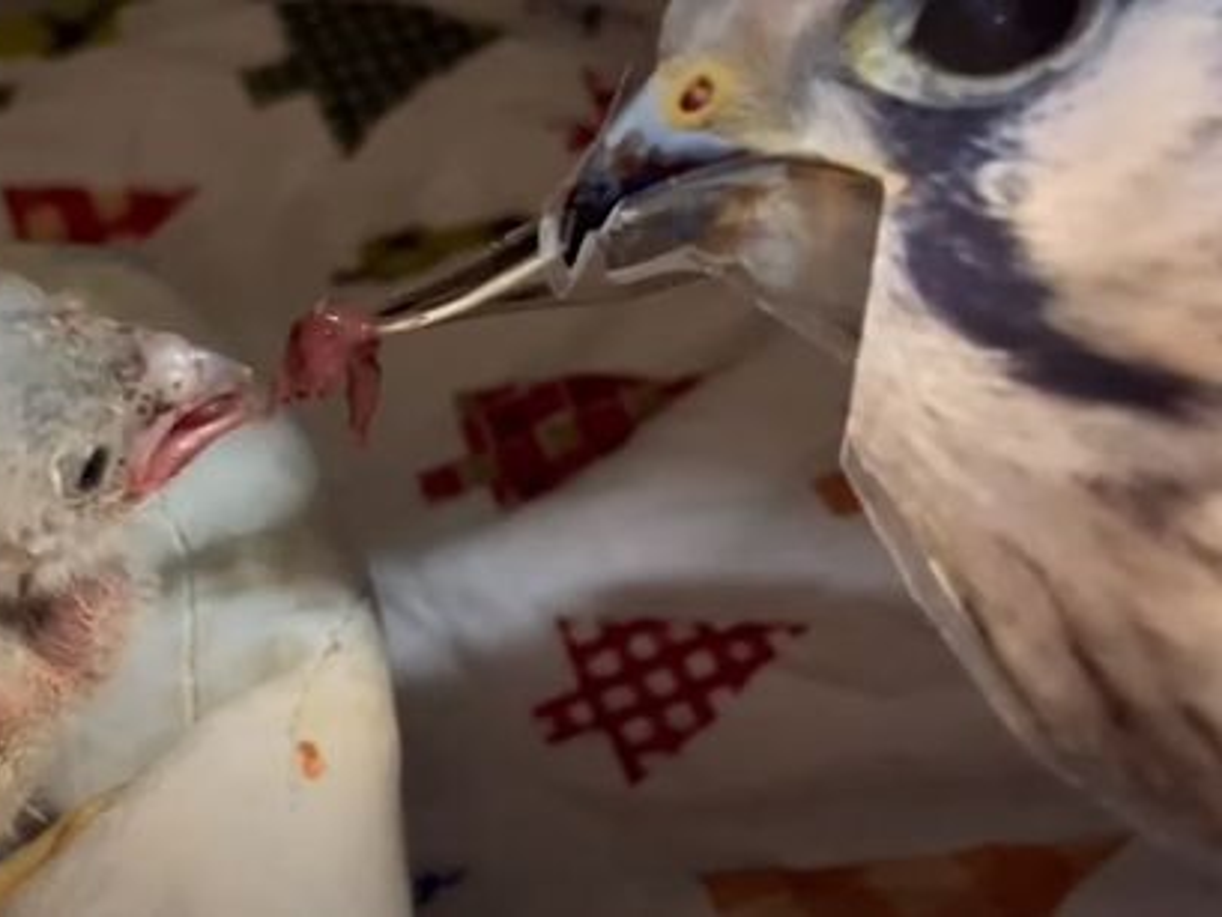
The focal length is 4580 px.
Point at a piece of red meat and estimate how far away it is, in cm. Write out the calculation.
Position in the image: (336, 362)
Endpoints: (315, 306), (366, 440)
Size in pixels = √((366 − 315)² + (440 − 306)²) = 143 px
Physical size ≈ 1.6 cm
Distance from the camera = focal length × physical size ÷ size in pixels = 4580 × 1.6 ÷ 143 = 51.2 cm
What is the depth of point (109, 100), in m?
0.719
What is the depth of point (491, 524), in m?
0.642
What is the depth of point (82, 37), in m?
0.747
